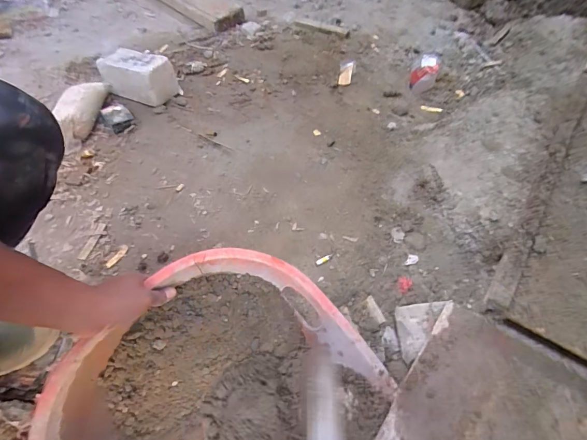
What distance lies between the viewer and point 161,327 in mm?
541

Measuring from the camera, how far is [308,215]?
2.577 ft

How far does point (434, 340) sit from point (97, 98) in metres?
0.99

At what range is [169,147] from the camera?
0.92m

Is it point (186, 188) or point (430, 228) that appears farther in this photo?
point (186, 188)

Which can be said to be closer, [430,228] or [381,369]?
[381,369]

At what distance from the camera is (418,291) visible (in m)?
0.68

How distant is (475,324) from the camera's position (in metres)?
0.56

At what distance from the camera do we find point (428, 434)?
0.49m

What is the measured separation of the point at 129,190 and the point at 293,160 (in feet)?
1.32

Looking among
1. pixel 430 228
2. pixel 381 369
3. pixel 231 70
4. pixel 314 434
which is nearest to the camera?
pixel 314 434

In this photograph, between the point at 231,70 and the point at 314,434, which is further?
the point at 231,70

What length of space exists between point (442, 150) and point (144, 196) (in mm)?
714

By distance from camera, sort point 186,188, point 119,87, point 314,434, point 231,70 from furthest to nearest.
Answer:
point 231,70
point 119,87
point 186,188
point 314,434

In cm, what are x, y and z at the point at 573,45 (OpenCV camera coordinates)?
(90.9, -56.6, 113.7)

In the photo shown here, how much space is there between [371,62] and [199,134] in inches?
25.72

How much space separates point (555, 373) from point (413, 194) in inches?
16.46

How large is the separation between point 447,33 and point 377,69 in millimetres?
460

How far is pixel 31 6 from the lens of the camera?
4.378ft

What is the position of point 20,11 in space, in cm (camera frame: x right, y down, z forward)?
(-102.2, -78.3, 131.3)

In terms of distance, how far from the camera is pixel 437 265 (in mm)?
711

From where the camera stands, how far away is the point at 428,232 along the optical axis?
75.1cm

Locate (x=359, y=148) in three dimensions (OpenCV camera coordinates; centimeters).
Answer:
(17.3, -18.6, 91.6)
